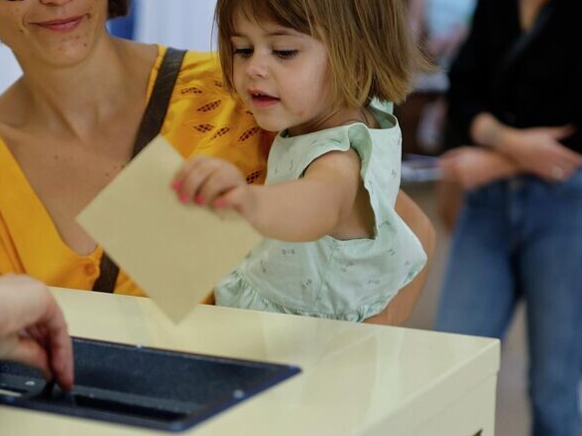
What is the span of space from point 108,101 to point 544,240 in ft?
3.73

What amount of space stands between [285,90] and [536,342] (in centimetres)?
129

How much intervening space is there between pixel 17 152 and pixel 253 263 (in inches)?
14.1

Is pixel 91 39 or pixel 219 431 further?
pixel 91 39

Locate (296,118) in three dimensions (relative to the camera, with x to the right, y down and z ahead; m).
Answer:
(0.00, -0.10, 1.20)

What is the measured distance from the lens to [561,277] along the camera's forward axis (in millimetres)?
2291

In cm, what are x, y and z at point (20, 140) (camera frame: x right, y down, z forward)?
(-32, -9, 140)

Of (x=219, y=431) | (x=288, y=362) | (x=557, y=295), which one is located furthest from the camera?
(x=557, y=295)

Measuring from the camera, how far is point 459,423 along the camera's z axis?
864 mm

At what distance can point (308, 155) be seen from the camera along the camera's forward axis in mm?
1143

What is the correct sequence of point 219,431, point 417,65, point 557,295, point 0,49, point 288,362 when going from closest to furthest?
point 219,431
point 288,362
point 417,65
point 557,295
point 0,49

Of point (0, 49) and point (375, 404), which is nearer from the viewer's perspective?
point (375, 404)

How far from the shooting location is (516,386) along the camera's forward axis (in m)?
3.61

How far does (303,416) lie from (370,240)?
1.39ft

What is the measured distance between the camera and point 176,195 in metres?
0.80

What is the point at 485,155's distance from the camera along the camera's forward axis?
2.32 meters

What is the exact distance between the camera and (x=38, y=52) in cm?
137

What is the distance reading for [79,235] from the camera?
1346 millimetres

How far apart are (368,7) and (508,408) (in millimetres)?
2377

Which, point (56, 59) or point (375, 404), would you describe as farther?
point (56, 59)

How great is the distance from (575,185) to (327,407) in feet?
5.42

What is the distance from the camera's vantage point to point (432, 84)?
6.09 metres

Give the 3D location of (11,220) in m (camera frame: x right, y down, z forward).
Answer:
(-0.32, 0.00, 1.34)
